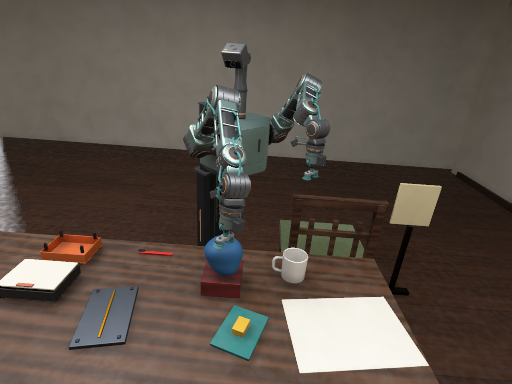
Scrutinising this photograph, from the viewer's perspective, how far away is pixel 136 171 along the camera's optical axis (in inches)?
158.81

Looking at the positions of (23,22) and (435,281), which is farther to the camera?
(23,22)

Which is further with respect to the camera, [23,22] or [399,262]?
[23,22]

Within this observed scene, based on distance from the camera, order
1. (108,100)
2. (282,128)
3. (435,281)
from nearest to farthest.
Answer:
(282,128) → (435,281) → (108,100)

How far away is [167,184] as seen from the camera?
3717 mm

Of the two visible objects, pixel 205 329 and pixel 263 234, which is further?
pixel 263 234

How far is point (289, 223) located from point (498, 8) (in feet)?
14.748

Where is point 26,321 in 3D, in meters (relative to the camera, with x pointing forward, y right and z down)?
(0.887, -0.658, 0.371)

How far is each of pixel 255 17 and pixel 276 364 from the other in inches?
174.96

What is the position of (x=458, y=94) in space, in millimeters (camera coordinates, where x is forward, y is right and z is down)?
(4546, 2974, -1432)

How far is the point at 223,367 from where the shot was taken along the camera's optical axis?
79.7 centimetres

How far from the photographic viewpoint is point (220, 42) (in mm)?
4373

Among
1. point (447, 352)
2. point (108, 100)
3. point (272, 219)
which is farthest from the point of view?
point (108, 100)

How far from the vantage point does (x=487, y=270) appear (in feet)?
8.349

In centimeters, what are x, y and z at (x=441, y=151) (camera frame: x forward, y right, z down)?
(489.9, 293.6, -64.1)

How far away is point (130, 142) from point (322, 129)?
4570 mm

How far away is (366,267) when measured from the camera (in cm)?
122.3

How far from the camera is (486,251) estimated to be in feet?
9.219

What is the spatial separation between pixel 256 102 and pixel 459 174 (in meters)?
3.208

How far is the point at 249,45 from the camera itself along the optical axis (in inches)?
172.27

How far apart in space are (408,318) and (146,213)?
2.388 meters

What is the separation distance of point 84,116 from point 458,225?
5309mm

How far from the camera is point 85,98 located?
15.592ft
